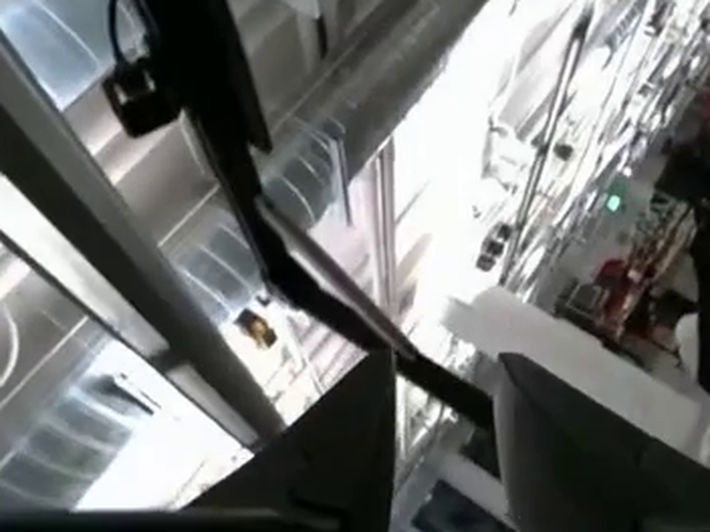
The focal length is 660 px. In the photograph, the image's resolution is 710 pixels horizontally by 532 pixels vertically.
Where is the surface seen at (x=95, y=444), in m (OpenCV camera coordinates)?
(-0.975, 0.676, 2.520)

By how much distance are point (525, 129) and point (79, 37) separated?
4.470m

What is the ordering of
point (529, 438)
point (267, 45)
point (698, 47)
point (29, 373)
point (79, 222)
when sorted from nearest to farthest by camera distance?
point (529, 438), point (79, 222), point (29, 373), point (267, 45), point (698, 47)

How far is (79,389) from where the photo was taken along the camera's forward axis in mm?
2469

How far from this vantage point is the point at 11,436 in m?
2.365

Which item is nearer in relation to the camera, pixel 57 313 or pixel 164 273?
pixel 164 273

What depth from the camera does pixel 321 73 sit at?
3.058 meters

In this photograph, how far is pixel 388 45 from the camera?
3.075 m

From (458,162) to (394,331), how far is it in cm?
457.5

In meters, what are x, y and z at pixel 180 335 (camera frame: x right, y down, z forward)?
(-0.461, 0.186, 1.767)

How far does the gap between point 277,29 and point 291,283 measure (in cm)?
203.9

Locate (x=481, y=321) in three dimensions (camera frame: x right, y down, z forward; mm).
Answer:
(1084, 476, 5541)

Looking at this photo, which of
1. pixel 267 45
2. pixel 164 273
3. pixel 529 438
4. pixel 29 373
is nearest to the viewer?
pixel 529 438

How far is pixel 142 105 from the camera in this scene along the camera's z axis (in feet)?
1.726

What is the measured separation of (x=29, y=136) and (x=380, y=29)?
7.734ft

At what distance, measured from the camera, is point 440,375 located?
2.742ft

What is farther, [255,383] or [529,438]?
[255,383]

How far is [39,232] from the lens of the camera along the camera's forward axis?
1.186 meters

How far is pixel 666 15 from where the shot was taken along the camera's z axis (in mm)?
5005

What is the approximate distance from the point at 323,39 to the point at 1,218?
2183 mm

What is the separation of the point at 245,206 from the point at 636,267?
18.035 ft

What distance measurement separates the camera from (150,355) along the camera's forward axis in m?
1.782
